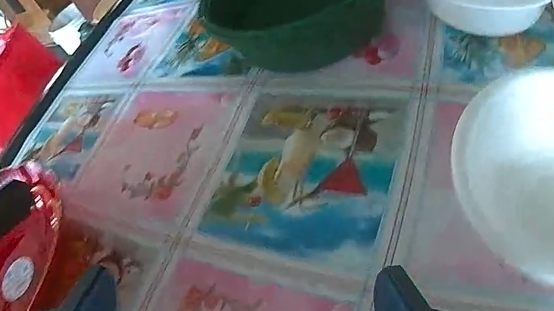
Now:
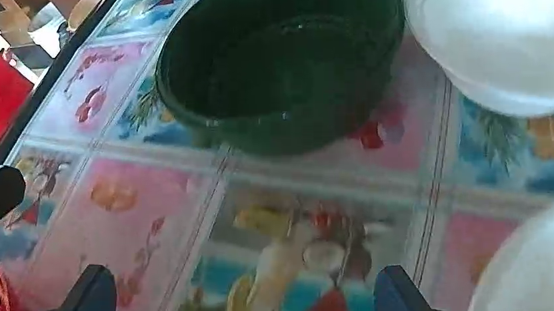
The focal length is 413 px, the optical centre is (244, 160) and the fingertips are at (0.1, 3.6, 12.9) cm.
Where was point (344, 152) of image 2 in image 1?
[351, 68]
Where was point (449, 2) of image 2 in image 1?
out of view
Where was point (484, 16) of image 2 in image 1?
out of view
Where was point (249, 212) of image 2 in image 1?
[275, 113]
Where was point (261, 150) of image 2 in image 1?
[284, 69]
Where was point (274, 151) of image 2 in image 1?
[295, 69]
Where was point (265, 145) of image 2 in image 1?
[288, 65]
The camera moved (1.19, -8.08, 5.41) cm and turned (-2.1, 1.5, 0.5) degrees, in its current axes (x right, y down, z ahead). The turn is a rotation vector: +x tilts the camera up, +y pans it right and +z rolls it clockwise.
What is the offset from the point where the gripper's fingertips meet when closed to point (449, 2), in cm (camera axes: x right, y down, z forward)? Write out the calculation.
Match in image 1: out of view, so can't triangulate
Depth by eye: about 25.0 cm
Right of the camera: about 14.5 cm
Down from the camera: about -11.1 cm
Offset = (right, down, depth) - fingertips = (14.5, -11.1, 25.0) - (0.1, 3.6, 12.9) = (14.4, -14.7, 12.1) cm
Would the fingertips close on that exact spot? no
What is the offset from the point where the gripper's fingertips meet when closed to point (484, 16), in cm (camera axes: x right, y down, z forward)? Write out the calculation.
Match in image 1: out of view, so can't triangulate
Depth by eye: about 25.6 cm
Right of the camera: about 17.9 cm
Down from the camera: about -10.7 cm
Offset = (right, down, depth) - fingertips = (17.9, -10.7, 25.6) - (0.1, 3.6, 12.9) = (17.8, -14.3, 12.7) cm
Would the fingertips close on that exact spot? no
